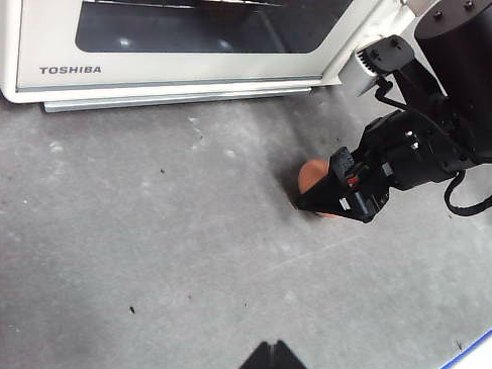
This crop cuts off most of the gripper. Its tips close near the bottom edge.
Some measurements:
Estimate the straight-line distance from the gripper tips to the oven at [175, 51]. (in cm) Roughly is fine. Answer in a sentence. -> I'd put it at 29 cm.
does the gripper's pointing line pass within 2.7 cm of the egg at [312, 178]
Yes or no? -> No
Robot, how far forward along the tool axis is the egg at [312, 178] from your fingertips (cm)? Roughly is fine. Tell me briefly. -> 32 cm along the approach axis.
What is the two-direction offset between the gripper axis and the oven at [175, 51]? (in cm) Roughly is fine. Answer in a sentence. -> Shift 7 cm to the left and 9 cm up.
